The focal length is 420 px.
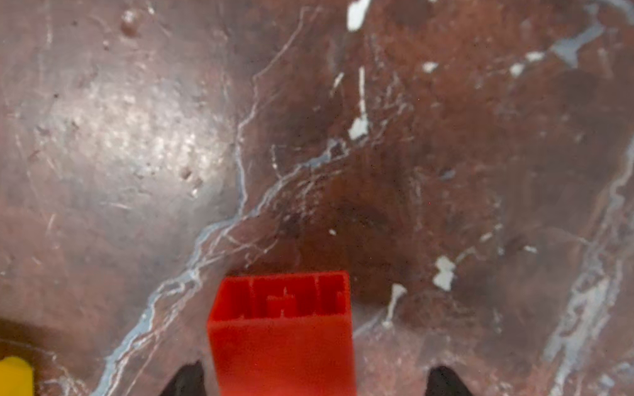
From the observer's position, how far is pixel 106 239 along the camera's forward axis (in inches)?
4.16

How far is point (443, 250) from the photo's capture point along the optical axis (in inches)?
4.10

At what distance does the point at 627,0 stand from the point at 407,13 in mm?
42

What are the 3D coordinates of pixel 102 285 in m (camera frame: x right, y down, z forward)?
(-0.055, 0.020, 0.112)

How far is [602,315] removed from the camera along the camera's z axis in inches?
4.36

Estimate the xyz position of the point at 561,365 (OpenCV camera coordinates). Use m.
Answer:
(0.064, 0.040, 0.118)

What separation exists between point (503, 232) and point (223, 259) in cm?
6.7

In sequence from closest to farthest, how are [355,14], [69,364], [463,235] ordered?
[355,14] → [463,235] → [69,364]

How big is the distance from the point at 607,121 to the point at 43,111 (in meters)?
0.121

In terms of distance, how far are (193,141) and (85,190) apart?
0.030 metres

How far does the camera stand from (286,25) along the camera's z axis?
0.082m

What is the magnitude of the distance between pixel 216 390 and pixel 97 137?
7.3 centimetres

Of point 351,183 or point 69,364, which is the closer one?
point 351,183

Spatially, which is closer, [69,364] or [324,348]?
[324,348]

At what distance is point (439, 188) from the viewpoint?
0.318ft

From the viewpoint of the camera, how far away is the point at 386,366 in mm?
120

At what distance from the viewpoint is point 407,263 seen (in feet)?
0.348

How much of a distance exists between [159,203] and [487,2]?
8.2cm

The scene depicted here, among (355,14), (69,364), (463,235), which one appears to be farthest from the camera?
(69,364)

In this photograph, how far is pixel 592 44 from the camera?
0.270 feet

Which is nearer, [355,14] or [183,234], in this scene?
[355,14]

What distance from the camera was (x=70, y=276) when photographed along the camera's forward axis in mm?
111

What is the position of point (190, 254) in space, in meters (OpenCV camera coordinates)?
(-0.031, 0.012, 0.107)
